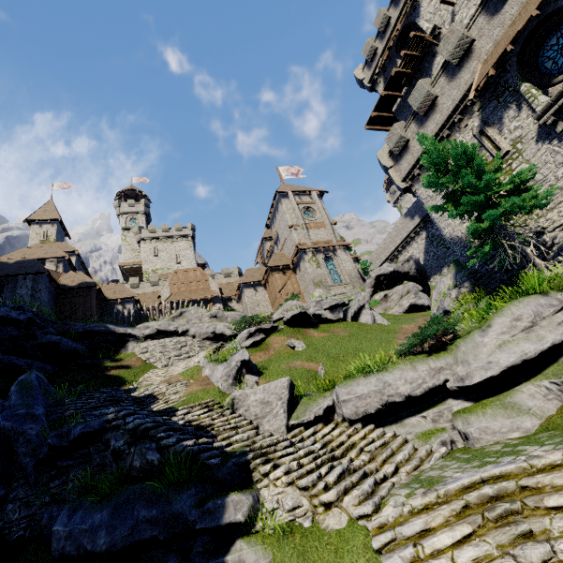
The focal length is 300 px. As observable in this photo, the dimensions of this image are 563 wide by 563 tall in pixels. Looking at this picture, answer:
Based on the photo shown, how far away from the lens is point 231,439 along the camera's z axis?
29.3 ft

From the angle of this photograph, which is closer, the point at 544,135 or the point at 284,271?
the point at 544,135

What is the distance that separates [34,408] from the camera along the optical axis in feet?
34.5

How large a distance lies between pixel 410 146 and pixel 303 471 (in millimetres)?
21906

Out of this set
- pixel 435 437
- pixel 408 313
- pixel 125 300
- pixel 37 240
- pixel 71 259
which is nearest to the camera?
pixel 435 437

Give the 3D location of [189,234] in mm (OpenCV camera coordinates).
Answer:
(-19113, -9742, 62618)

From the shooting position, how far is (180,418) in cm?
1020

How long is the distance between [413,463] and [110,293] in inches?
1306

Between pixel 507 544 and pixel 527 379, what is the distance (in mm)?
5009

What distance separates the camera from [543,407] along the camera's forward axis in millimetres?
7235

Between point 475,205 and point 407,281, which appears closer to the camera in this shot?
point 475,205

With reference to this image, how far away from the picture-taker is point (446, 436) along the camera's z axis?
26.2 feet

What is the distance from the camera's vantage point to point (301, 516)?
6086 millimetres

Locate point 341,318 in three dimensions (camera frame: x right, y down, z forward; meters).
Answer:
(4.24, 2.59, 21.15)

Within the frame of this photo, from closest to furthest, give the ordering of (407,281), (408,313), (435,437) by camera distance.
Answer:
(435,437) → (408,313) → (407,281)

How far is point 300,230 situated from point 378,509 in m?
31.7

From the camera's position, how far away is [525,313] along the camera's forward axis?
8191 mm

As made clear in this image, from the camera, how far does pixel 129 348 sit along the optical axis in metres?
21.5

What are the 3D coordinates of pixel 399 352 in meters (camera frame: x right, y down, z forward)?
(3.82, 2.30, 9.66)

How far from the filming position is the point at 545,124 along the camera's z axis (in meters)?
14.1

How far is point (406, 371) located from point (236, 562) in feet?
20.6

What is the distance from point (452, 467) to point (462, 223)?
1647 cm

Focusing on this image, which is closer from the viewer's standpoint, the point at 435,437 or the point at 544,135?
the point at 435,437
